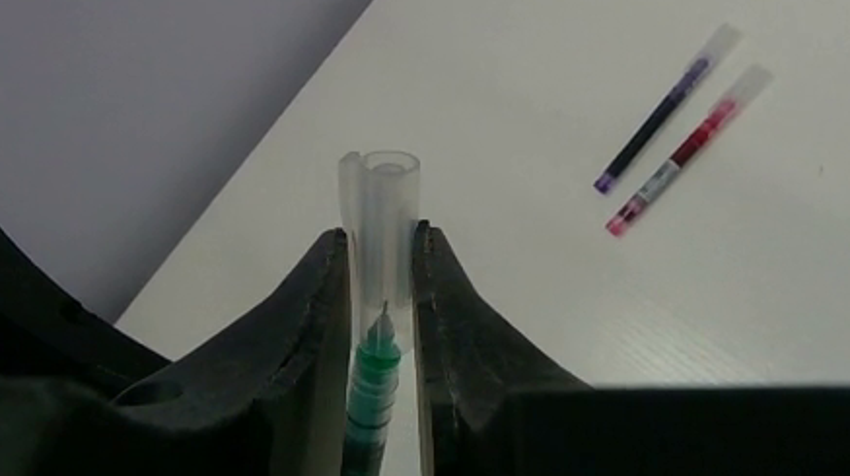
Which side of the dark red pen at pixel column 683, row 152 are the jaws on in the picture, left or right?
Left
For the gripper to distance itself from the dark blue pen at pixel column 656, row 123, does it need to move left or right?
Left
